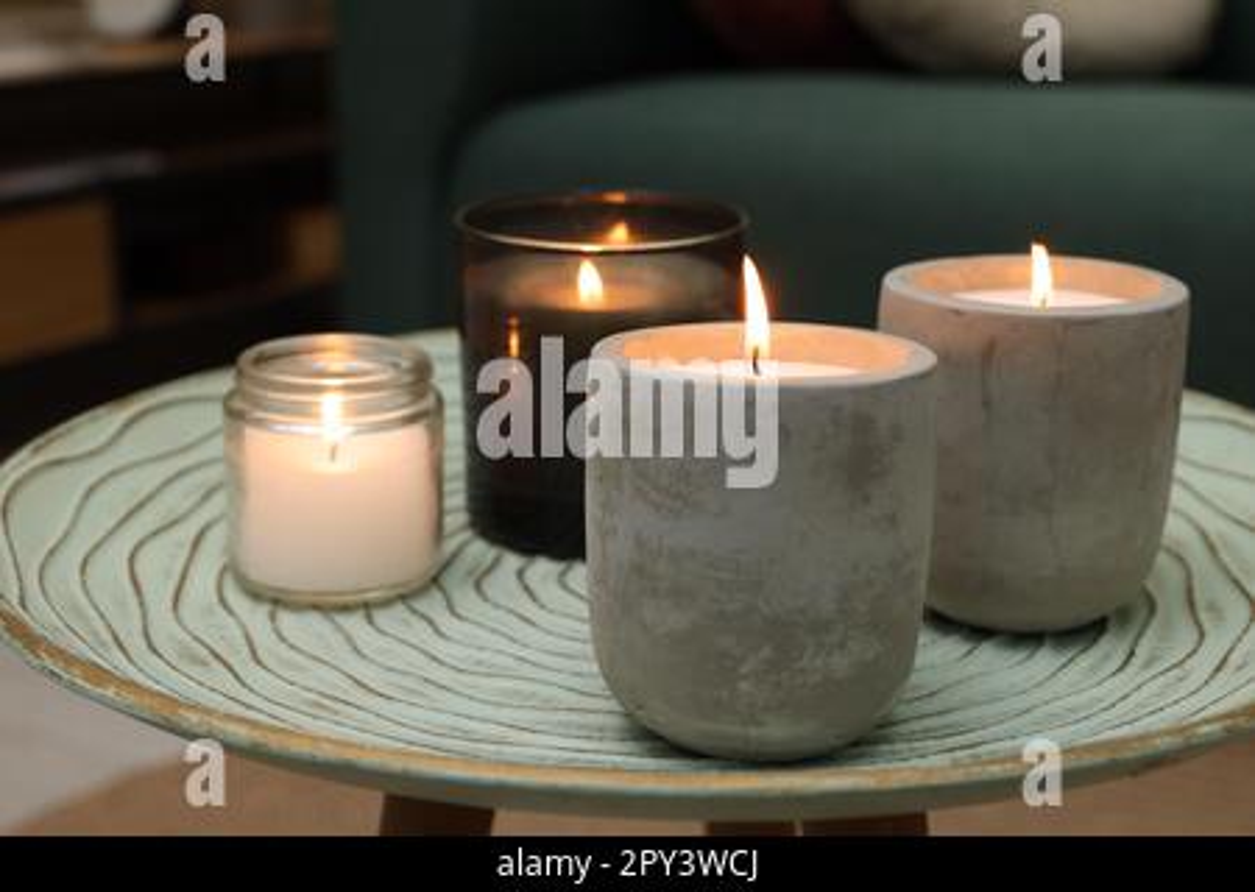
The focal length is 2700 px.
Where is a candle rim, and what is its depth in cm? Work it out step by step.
Position in the image: (779, 327)
Opposite edges: (595, 347), (935, 360)
Size in the image = √((935 - 595)² + (360 - 347)²) = 340 px
Physical size ≈ 7.9 cm
Distance from the camera = focal length × physical size / size in the image = 2700 × 7.9 / 340 = 62.7 cm
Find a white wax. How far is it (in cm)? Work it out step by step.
Position in the image: (336, 508)
Opposite edges: (238, 514), (439, 505)
Size in the image = √((439 - 238)² + (514 - 505)²) = 201 px
Physical size ≈ 5.6 cm
Distance from the camera = focal length × physical size / size in the image = 2700 × 5.6 / 201 = 75.2 cm
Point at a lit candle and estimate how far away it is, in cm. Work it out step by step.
Position in the image: (757, 528)
Opposite edges: (751, 266), (751, 756)
Size in the image = 756 - 266 = 490 px
Physical size ≈ 11.3 cm
Distance from the camera = focal length × physical size / size in the image = 2700 × 11.3 / 490 = 62.3 cm
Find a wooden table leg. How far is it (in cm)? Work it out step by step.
Position in the image: (868, 826)
Opposite edges: (801, 829), (927, 823)
Size in the image = √((927 - 801)² + (829 - 823)²) = 126 px
Physical size ≈ 3.5 cm
Distance from the camera = focal length × physical size / size in the image = 2700 × 3.5 / 126 = 75.0 cm
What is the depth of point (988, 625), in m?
0.708
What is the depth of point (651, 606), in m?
0.626
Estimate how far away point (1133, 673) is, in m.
0.684
